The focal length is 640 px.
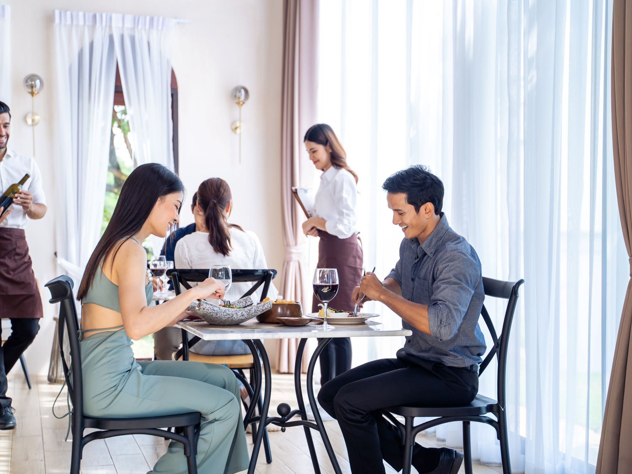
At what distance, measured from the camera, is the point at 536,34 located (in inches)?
101

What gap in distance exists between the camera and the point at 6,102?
469cm

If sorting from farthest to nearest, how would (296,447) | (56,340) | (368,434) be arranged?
(56,340), (296,447), (368,434)

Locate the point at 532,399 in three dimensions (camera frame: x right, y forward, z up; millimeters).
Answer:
(869, 2599, -651)

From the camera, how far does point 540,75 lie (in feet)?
8.30

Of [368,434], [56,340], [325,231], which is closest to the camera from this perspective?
[368,434]

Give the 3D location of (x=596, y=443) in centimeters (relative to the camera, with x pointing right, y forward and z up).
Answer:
(101, 233, -74)

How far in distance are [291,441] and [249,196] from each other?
248 cm

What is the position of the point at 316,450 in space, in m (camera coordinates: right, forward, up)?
(0.00, 3.01, -1.00)

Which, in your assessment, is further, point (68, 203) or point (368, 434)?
point (68, 203)

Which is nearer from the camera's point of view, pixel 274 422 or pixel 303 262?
pixel 274 422

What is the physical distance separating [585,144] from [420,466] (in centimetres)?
130

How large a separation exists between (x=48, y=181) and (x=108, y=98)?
78cm

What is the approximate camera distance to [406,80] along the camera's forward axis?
11.4 ft

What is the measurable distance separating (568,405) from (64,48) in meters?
4.21

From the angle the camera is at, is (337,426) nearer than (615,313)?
No

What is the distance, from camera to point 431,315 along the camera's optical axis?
191cm

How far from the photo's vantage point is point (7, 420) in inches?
132

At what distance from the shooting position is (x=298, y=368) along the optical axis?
2.30m

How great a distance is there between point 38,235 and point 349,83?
8.47 ft

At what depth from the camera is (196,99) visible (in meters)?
5.11

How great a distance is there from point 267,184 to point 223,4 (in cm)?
149

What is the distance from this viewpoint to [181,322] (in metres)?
2.05
